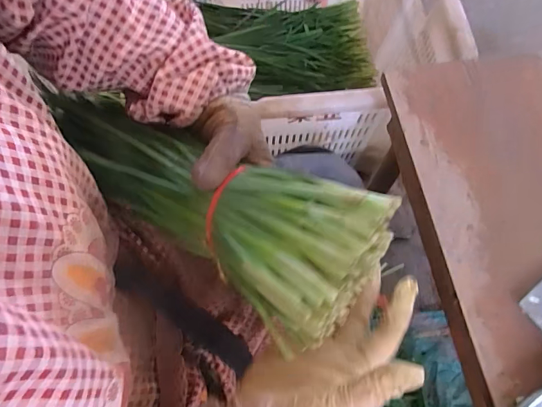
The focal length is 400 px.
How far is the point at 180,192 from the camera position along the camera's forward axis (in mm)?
306

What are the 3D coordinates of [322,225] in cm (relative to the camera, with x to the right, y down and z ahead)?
(3.2, 1.3, 24.9)

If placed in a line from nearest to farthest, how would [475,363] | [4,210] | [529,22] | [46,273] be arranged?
[4,210] < [46,273] < [475,363] < [529,22]

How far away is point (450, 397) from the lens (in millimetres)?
695

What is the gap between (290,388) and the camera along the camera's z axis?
27.1 cm

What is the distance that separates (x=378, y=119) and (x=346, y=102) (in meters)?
0.115

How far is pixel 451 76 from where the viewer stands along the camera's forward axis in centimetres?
47.1

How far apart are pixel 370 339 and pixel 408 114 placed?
270 millimetres

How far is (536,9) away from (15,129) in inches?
49.45

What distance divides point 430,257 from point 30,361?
0.417 meters

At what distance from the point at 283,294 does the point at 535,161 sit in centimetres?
36.0

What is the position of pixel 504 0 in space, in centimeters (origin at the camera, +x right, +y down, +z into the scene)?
(62.1, -54.0, 106.5)

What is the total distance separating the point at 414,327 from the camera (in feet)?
2.452

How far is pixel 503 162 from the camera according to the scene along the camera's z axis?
1.443ft

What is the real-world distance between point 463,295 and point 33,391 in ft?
1.187

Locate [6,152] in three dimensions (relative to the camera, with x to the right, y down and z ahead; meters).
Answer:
(-0.132, -0.026, 0.200)

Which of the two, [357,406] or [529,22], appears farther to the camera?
[529,22]

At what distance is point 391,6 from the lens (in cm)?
79.2

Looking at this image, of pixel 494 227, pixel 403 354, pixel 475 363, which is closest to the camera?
pixel 475 363

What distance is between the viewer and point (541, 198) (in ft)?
1.391

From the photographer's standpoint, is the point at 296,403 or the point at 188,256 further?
the point at 188,256

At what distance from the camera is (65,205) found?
0.229 m
